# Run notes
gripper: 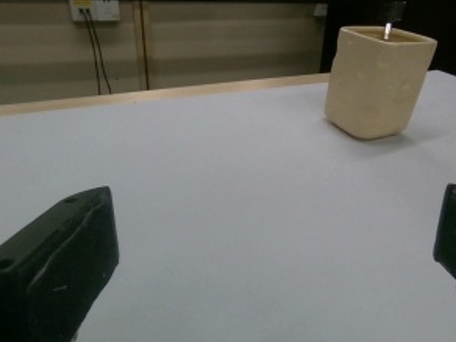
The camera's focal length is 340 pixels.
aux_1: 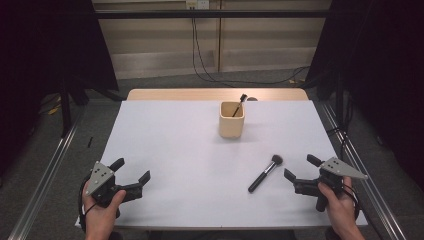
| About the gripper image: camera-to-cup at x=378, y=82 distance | 34.3 cm |
